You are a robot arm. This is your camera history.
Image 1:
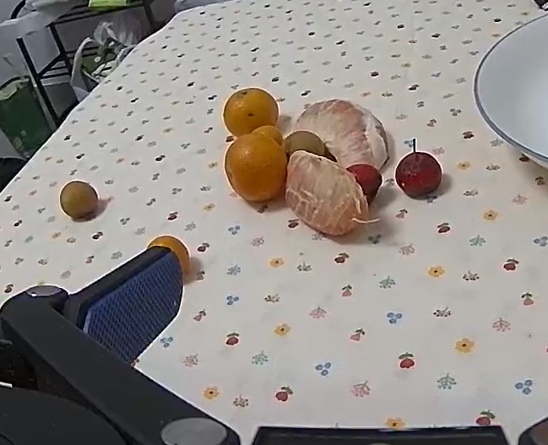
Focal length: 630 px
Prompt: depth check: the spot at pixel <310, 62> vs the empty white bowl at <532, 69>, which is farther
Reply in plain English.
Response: The spot at pixel <310, 62> is the farther one.

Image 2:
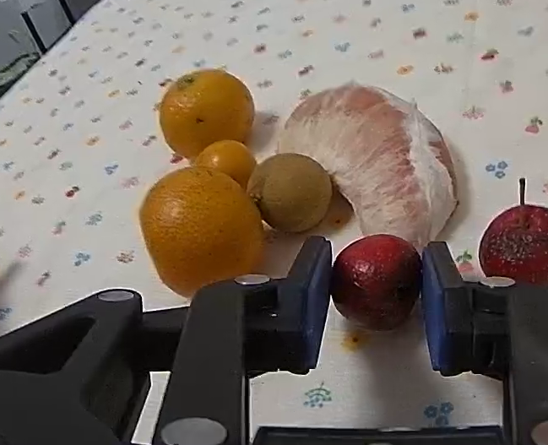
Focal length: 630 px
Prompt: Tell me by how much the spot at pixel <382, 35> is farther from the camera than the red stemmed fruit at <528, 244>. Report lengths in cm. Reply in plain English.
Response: The spot at pixel <382, 35> is farther by 14.2 centimetres.

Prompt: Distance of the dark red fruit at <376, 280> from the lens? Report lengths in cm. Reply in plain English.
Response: The dark red fruit at <376, 280> sits about 13.2 centimetres away.

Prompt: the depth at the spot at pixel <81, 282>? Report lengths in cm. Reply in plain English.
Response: It's 23.9 centimetres away.

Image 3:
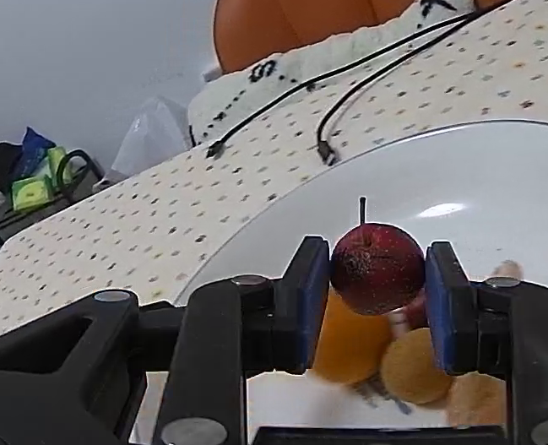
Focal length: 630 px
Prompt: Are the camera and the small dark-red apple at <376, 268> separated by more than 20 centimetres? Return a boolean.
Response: False

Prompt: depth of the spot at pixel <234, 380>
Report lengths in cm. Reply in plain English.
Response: 7.5 centimetres from the camera.

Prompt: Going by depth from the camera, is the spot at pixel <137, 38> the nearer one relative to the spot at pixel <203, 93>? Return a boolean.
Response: False

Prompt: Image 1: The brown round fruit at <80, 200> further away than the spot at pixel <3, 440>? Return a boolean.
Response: True

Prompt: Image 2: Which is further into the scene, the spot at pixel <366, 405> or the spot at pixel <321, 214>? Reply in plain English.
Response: The spot at pixel <321, 214> is further away.

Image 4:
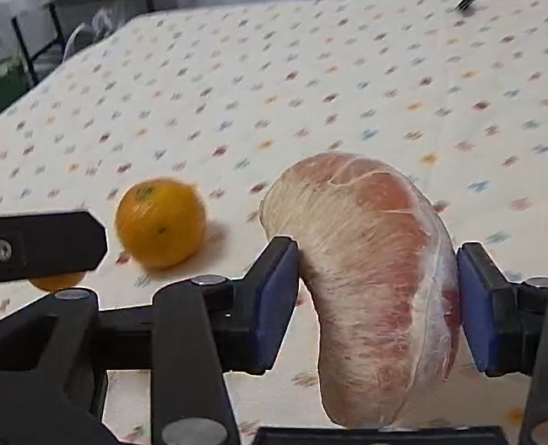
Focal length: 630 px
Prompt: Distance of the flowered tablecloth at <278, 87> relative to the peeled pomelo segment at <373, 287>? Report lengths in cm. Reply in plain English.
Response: About 27.8 centimetres.

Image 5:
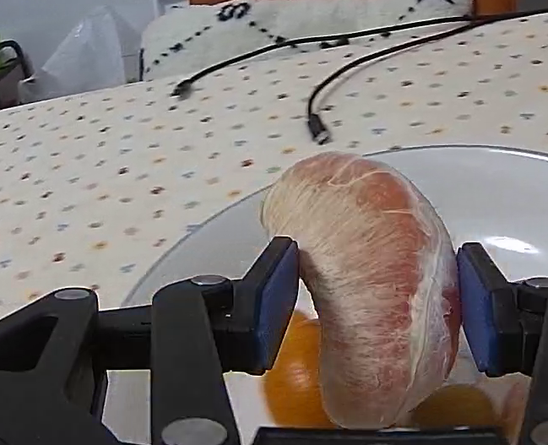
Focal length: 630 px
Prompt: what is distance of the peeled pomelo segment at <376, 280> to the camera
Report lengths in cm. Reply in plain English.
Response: Looks like 12.6 centimetres.

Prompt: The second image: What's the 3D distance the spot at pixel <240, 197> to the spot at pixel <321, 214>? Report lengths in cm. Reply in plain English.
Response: That's roughly 3.0 centimetres.

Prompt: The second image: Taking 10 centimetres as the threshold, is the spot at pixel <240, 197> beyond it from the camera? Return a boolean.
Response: True

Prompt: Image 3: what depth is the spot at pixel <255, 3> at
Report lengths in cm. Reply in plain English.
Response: The spot at pixel <255, 3> sits about 92.0 centimetres away.

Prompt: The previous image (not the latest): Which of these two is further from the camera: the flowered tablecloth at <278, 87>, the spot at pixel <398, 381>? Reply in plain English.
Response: The flowered tablecloth at <278, 87> is further.

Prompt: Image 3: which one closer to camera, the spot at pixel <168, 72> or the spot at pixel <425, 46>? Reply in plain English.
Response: The spot at pixel <425, 46> is nearer.

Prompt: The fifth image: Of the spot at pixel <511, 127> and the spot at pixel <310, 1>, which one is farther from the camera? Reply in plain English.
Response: I think the spot at pixel <310, 1>.

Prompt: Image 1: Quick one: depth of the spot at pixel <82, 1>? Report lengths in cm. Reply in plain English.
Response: The depth is 200.8 centimetres.

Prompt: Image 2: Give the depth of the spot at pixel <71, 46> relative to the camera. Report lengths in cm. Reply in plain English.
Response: It's 45.1 centimetres away.

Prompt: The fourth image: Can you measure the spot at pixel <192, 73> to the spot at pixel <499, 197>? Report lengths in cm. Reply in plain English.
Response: Approximately 25.3 centimetres.

